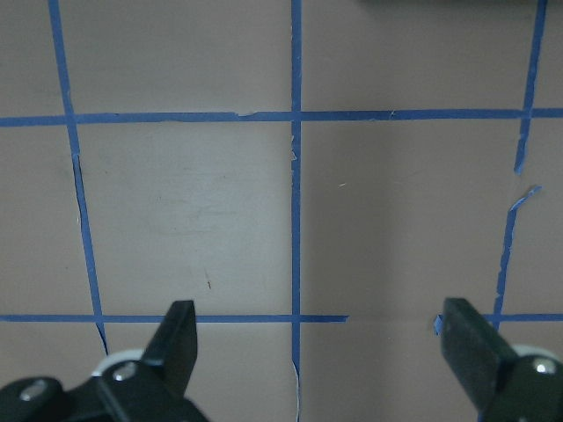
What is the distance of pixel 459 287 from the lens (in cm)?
47.6

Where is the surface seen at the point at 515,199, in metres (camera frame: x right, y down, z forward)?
(0.247, -0.011, 0.447)

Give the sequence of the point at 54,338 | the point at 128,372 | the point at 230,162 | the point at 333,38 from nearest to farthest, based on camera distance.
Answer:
the point at 128,372 → the point at 333,38 → the point at 230,162 → the point at 54,338

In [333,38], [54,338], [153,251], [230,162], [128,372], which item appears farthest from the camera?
[54,338]

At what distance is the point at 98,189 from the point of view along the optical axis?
0.45 m

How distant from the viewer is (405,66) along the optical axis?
412 millimetres

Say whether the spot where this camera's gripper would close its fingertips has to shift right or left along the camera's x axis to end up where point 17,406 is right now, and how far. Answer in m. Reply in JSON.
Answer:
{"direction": "left", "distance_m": 0.069}

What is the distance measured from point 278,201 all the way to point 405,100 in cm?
16.9

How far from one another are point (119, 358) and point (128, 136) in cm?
27.4

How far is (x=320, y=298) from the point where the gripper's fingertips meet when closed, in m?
0.33

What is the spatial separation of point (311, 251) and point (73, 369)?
13.25 inches

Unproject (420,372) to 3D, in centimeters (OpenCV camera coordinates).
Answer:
(16.3, 20.1, 50.8)

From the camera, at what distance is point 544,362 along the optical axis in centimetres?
9.8

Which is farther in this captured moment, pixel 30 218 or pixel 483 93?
pixel 30 218

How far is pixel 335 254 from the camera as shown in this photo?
1.533 ft

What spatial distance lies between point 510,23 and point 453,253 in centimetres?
24.3

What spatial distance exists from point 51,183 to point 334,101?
318mm

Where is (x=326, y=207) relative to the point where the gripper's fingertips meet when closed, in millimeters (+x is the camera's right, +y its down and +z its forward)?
(30, -40, 293)

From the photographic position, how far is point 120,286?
48.1 centimetres

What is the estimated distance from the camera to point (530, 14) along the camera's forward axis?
397 millimetres

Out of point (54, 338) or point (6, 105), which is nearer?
point (6, 105)

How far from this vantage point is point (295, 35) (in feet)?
1.33

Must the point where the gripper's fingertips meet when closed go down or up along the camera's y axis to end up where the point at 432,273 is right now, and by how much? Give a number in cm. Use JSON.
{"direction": "down", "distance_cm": 3.5}

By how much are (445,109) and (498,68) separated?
2.49 inches

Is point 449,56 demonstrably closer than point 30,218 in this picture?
Yes

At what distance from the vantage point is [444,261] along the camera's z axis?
1.535ft

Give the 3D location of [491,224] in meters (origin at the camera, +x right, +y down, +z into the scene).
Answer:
(0.224, 0.017, 0.455)
